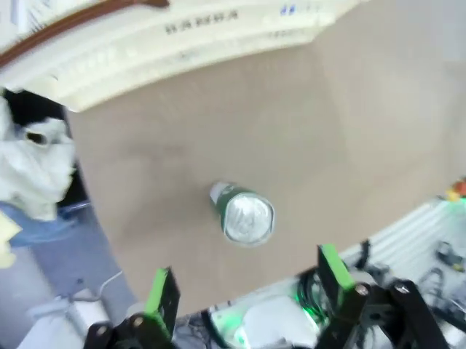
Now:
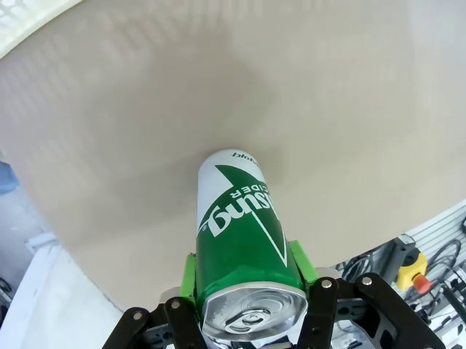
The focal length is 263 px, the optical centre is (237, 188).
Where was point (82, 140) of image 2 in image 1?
[147, 165]
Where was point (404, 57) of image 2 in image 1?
[334, 114]
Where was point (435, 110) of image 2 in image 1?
[364, 145]
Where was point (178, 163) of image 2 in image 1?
[205, 182]
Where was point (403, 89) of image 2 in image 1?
[336, 133]
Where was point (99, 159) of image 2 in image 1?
[156, 178]
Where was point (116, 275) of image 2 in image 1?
[150, 273]
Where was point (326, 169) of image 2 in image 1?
[295, 188]
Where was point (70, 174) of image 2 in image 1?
[134, 187]
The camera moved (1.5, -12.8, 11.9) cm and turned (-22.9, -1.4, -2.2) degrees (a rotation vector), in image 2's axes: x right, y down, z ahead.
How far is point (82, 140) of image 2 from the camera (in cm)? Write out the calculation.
Match in image 1: (147, 165)
Lens distortion: too large to triangulate
Depth by eye: about 18.6 cm
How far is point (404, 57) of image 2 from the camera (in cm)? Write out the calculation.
Match in image 1: (334, 114)
Lens distortion: too large to triangulate
Depth by eye: about 18.3 cm
